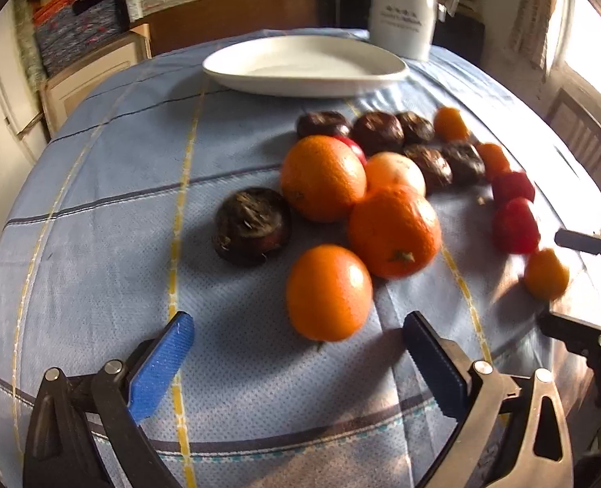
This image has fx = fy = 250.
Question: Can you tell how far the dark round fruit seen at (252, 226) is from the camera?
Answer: 11.6 centimeters.

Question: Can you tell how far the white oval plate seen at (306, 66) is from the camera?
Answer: 29.2 centimeters.

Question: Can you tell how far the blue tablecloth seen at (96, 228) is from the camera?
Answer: 14.5 centimeters.

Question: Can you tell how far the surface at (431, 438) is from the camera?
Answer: 8.0 centimeters.

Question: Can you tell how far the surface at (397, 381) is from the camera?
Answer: 9.8 centimeters.

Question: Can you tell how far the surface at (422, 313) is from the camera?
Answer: 11.6 centimeters.

